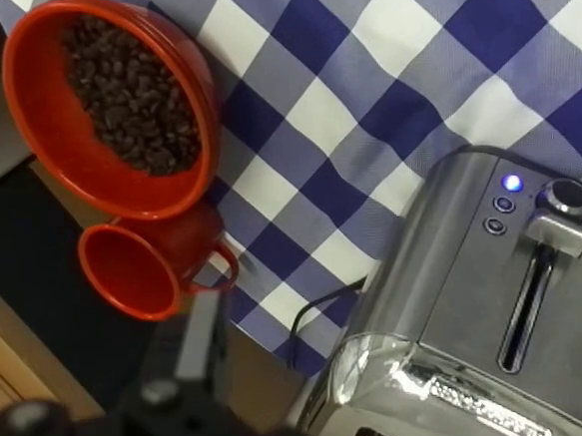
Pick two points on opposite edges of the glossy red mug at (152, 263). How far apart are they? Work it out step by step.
Real size ≈ 10.6 cm
Edge pixels: (93, 286), (219, 238)
Size in the image = sqrt((219 - 93)^2 + (286 - 238)^2) = 135 px
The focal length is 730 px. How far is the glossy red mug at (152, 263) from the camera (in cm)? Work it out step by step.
Depth = focal length * real size / size in the image = 730 * 10.6 / 135 = 57.3 cm
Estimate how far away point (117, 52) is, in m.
0.481
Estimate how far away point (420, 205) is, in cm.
42.4
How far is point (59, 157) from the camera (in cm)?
54.3
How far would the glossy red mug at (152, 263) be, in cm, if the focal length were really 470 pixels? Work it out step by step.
Depth = focal length * real size / size in the image = 470 * 10.6 / 135 = 36.9 cm
